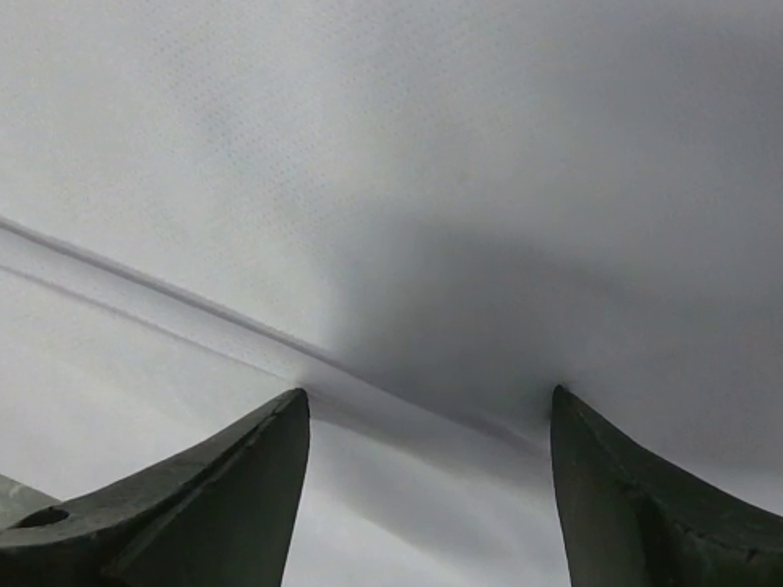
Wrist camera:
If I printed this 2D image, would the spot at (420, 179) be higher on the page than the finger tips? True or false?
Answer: True.
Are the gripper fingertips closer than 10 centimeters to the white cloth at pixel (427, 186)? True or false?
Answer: True.
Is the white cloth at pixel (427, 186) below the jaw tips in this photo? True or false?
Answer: False.
